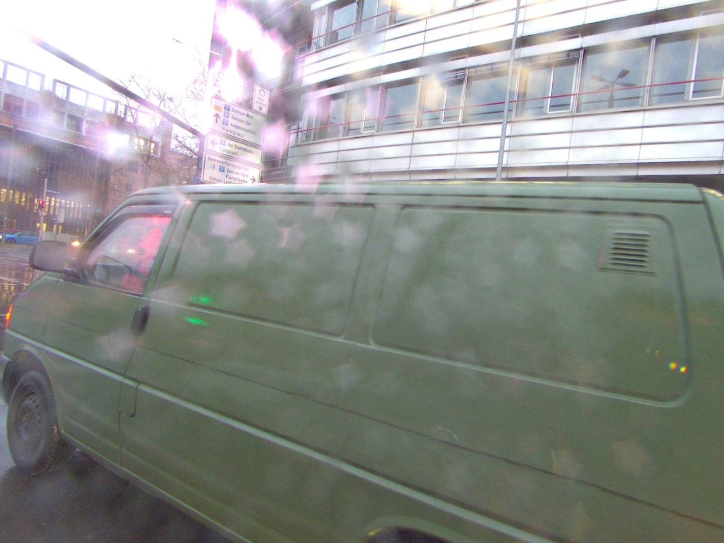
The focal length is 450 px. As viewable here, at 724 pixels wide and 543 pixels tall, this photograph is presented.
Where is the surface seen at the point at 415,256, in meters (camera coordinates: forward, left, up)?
(1.47, -0.18, 0.05)

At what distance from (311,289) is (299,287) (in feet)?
0.22

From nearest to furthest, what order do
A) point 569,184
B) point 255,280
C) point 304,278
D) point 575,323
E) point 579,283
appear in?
point 579,283 → point 575,323 → point 569,184 → point 304,278 → point 255,280

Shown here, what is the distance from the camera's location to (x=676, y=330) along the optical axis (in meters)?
1.08

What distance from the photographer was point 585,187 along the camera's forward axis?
1.39m

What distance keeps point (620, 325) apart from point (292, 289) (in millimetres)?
1127

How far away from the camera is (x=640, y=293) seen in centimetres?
112

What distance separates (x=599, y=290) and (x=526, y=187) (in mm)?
479

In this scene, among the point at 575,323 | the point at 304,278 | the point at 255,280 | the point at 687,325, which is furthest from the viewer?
the point at 255,280

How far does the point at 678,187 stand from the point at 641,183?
10cm

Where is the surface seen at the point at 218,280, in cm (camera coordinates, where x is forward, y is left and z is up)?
(215, 68, -4)

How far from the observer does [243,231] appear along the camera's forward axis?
6.98ft

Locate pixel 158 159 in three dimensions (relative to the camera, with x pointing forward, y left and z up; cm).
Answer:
(1549, 677, 356)

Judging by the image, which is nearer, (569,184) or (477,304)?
(477,304)

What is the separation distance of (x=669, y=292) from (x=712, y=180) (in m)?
0.31

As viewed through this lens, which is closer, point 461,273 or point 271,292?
point 461,273

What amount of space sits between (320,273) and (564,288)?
2.76 ft

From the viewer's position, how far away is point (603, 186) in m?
1.38

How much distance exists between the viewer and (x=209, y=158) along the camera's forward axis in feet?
52.1

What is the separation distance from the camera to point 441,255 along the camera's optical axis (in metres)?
1.44

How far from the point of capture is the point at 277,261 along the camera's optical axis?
193 cm

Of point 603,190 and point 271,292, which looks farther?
point 271,292

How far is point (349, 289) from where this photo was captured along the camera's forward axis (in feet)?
5.15
